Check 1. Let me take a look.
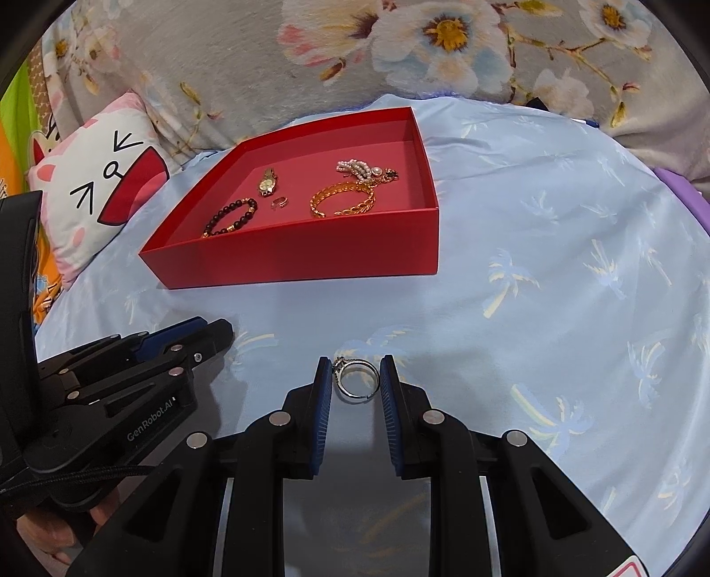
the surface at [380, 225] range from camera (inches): 6
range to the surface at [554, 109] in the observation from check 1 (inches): 12
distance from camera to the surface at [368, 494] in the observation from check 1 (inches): 4
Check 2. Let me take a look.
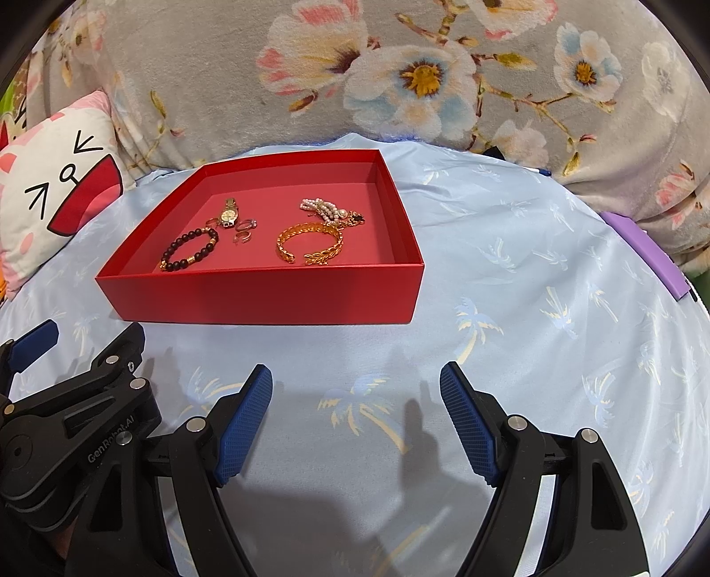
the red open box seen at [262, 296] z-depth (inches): 6
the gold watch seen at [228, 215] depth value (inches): 11
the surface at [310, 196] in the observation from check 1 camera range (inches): 10
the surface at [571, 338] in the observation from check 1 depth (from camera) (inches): 5
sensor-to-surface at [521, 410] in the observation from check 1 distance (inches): 4
